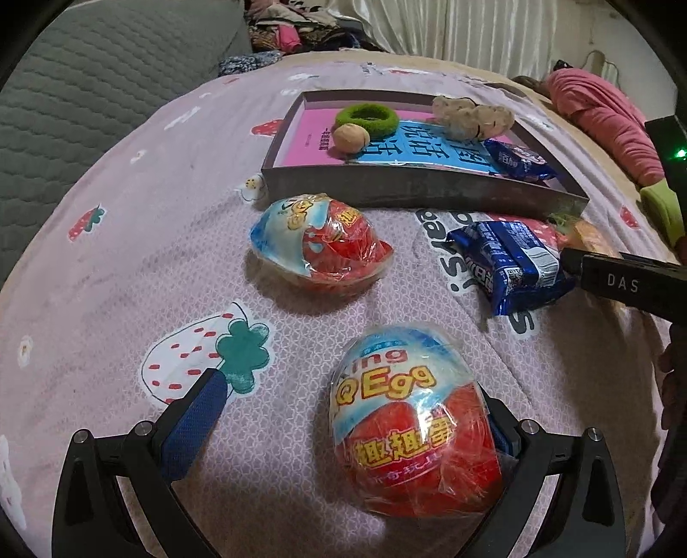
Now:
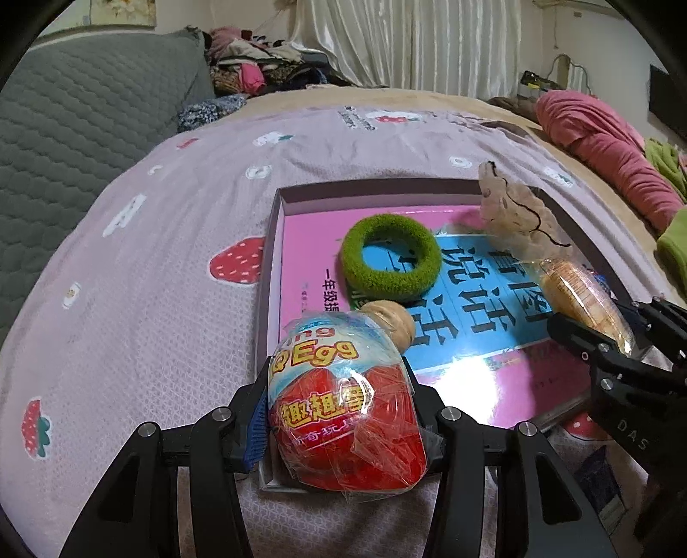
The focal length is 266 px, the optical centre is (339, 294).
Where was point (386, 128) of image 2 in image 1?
[393, 76]
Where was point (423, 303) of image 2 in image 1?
[382, 141]
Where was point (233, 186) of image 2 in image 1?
[271, 99]
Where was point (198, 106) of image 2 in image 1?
[238, 57]
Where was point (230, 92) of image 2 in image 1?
[267, 49]
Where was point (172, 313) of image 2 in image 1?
[223, 146]
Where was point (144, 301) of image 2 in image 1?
[203, 145]
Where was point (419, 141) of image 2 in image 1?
[416, 83]
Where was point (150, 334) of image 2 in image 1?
[206, 155]
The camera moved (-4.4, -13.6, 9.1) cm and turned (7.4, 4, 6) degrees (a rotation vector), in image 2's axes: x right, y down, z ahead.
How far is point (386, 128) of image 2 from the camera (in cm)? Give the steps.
In image 1: (393, 76)
Lens distortion: too large to triangulate
Estimated depth ≈ 40.5 cm
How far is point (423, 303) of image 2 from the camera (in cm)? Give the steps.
In image 1: (382, 141)
Lens distortion: too large to triangulate
Estimated depth ≈ 17.1 cm
